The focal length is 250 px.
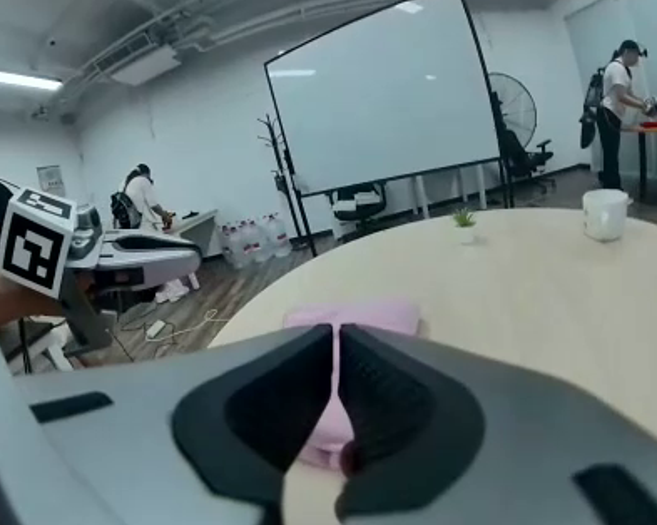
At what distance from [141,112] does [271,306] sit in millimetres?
4235

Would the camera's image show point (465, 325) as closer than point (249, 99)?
Yes

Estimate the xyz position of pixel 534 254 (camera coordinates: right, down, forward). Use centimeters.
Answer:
(42.4, 0.4, 43.8)

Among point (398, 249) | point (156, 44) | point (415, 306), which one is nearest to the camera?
point (415, 306)

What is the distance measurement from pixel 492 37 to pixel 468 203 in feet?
7.844

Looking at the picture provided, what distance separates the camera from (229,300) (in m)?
2.399

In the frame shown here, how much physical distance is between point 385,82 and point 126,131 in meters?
4.155

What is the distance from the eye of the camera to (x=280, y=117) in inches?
53.76

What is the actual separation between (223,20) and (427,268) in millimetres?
3870

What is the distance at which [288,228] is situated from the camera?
338.7 cm

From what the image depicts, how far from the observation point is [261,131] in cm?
291.9

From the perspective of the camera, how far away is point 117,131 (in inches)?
117.99

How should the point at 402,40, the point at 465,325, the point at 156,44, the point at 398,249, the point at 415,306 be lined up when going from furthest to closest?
the point at 156,44 > the point at 402,40 > the point at 398,249 > the point at 415,306 > the point at 465,325

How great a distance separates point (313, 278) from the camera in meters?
0.665

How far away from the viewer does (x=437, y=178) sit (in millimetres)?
3072

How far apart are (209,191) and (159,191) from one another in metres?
0.902

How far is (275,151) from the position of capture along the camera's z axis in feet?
9.414

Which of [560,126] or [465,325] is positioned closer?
[465,325]

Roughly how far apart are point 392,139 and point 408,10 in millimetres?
674

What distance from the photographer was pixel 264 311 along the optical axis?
565 millimetres

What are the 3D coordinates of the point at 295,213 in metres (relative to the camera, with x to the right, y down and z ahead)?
(-0.436, -0.627, 3.197)

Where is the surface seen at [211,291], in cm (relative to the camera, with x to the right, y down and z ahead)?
(-126.9, 35.2, 267.8)

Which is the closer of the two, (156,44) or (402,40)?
(402,40)
